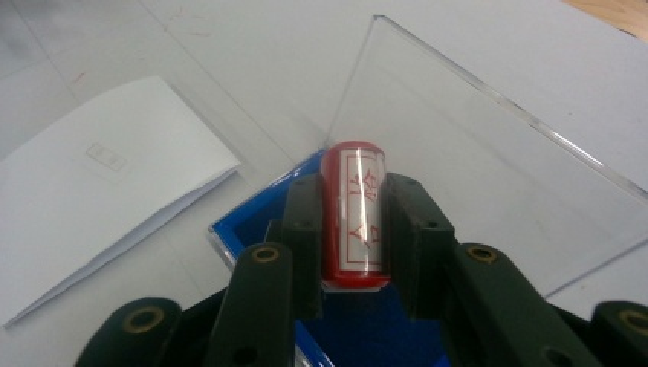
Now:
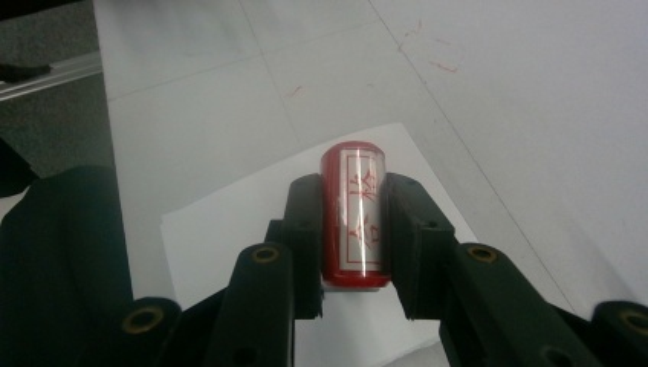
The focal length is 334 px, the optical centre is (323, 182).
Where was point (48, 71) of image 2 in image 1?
out of view
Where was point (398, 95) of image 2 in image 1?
[164, 61]
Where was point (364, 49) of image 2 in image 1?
[136, 36]
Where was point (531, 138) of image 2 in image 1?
[264, 64]
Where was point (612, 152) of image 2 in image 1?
[321, 59]
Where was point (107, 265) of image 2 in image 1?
out of view
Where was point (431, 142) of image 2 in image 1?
[190, 85]
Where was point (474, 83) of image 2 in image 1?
[223, 39]
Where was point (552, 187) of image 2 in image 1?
[279, 91]
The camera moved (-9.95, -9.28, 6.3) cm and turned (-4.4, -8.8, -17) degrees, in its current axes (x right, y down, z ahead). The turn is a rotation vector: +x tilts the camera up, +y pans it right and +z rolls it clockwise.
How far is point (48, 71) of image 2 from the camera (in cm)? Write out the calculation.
Same point in image 1: out of view, so can't triangulate
Depth by eye ≈ 95.5 cm
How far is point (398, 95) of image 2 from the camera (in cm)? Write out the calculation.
Same point in image 1: (164, 61)
Lens distortion: small
With the camera's turn undone = (164, 61) rotated by (4.4, 8.8, 17) degrees = (262, 5)
Parallax in x = 262 - 398 = -136 px
Pixels from centre = 262 - 323 = -61 px
Depth = (focal length · move right - pixels from centre · move ahead) / parallax = (334 · (-9.95) - (-61) · 6.3) / (-136) = (-3323.3 - (-384.3)) / (-136) = -2939 / (-136) = 21.6 cm
